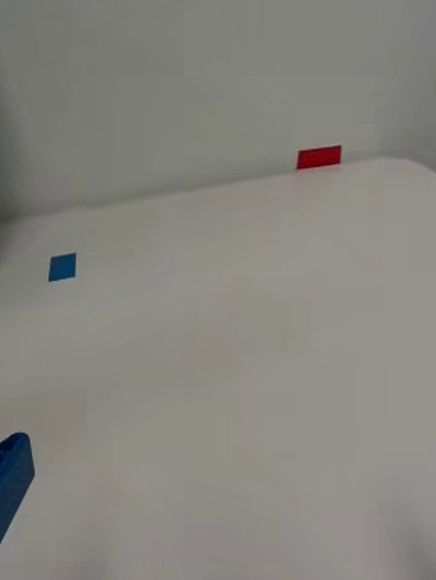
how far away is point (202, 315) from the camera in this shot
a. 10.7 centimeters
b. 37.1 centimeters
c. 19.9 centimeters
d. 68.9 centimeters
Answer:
b.
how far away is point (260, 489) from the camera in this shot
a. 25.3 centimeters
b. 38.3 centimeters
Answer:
a.
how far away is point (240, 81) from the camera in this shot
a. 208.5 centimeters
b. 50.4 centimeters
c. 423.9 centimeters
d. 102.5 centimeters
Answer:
b.
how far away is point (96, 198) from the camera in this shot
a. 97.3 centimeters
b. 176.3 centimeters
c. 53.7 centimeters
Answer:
c.
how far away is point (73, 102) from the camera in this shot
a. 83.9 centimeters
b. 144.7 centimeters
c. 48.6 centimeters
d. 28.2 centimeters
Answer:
c.
